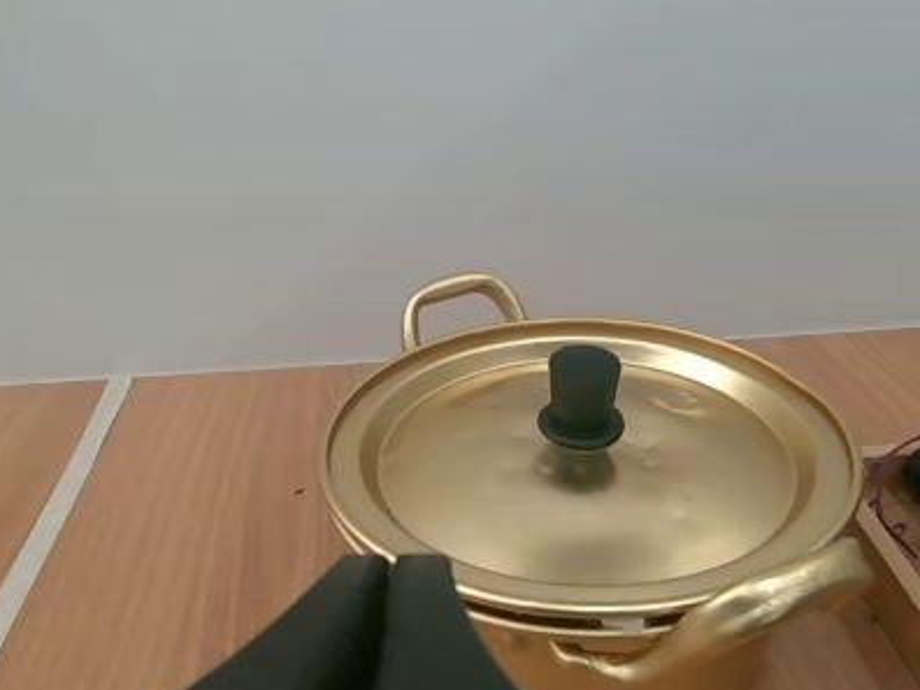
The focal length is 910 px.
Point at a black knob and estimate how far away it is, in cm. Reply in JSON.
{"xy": [581, 396], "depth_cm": 28.2}
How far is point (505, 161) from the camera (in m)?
0.46
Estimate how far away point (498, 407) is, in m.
0.32
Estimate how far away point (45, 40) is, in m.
0.41
